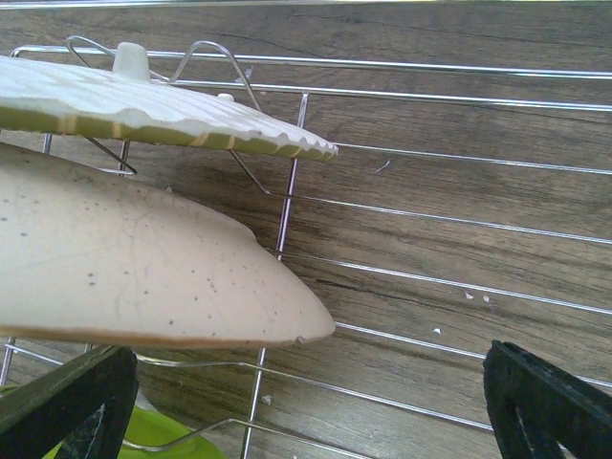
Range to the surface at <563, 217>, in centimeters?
It's 18.7 centimeters away.
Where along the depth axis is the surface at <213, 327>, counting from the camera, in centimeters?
It's about 6.0 centimeters away.
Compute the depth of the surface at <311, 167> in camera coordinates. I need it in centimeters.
Roughly 22.2 centimeters from the viewpoint.
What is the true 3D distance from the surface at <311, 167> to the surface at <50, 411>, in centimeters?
About 17.9 centimeters, straight-line.
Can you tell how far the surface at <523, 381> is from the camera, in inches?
3.0 inches from the camera.
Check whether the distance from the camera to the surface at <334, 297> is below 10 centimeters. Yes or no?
No.
